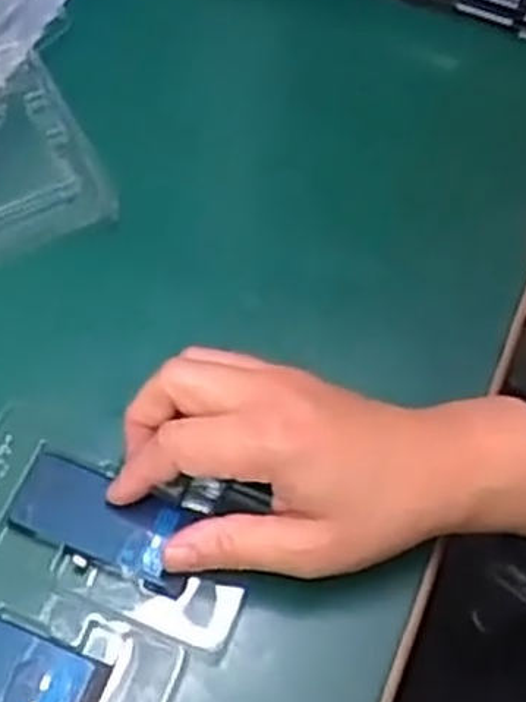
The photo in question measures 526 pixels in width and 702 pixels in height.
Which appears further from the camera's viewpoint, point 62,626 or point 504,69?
point 504,69

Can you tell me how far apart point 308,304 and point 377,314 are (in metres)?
0.04

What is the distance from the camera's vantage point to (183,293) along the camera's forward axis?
0.51 m

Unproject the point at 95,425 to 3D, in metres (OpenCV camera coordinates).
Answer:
(-0.075, 0.033, 0.454)

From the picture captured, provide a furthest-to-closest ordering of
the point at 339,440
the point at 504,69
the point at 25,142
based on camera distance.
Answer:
the point at 504,69 → the point at 25,142 → the point at 339,440

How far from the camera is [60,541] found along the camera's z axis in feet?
1.37

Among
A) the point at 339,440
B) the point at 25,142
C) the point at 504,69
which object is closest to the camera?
the point at 339,440

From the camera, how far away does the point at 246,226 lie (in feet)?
1.77

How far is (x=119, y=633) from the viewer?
1.312 feet

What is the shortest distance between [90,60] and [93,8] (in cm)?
3.6

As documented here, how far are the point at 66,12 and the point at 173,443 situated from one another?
0.977 ft

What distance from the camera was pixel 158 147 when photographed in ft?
1.78

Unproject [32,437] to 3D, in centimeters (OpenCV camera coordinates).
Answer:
(-10.0, 3.8, 43.9)

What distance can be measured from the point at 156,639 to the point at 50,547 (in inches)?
2.28

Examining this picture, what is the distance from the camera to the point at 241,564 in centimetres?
40.5

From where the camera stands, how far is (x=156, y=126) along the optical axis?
0.55 meters

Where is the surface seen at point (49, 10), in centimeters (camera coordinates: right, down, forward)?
(-12.4, -19.7, 59.0)

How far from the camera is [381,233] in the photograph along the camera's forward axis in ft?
1.84

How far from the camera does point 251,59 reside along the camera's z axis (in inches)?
23.68

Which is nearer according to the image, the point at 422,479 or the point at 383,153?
the point at 422,479

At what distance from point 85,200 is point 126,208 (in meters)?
0.02

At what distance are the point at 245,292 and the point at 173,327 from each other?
5.1 cm
